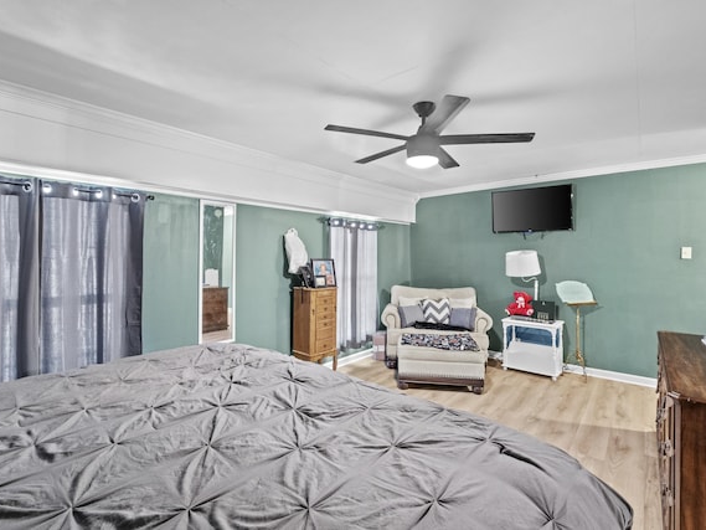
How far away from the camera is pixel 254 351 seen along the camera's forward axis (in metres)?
2.45

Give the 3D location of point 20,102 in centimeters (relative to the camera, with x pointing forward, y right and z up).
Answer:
(241, -218, 107)

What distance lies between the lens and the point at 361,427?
4.59 ft

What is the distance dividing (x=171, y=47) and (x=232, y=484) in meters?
2.07

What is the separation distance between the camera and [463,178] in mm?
4801

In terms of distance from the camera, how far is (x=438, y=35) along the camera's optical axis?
1783 mm

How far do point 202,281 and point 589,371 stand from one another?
444 cm

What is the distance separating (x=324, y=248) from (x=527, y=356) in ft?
9.19

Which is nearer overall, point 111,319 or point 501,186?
point 111,319

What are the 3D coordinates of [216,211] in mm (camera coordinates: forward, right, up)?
(3616, -1350, 530)

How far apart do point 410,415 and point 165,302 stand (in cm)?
260

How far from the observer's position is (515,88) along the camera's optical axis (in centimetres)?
232

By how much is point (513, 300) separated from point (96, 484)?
4.78m

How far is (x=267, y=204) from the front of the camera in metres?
3.94

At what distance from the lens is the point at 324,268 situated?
4.28 m

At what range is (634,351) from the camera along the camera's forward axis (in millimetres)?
3988

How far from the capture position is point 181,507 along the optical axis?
0.95 m

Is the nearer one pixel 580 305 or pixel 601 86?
pixel 601 86

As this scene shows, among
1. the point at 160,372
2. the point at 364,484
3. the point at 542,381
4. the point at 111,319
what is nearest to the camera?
the point at 364,484

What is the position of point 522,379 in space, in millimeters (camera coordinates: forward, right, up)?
(4125, 1953, -1308)

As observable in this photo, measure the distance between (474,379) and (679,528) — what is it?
2326mm

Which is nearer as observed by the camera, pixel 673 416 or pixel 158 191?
pixel 673 416

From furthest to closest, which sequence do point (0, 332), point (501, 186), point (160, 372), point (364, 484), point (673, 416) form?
1. point (501, 186)
2. point (0, 332)
3. point (160, 372)
4. point (673, 416)
5. point (364, 484)
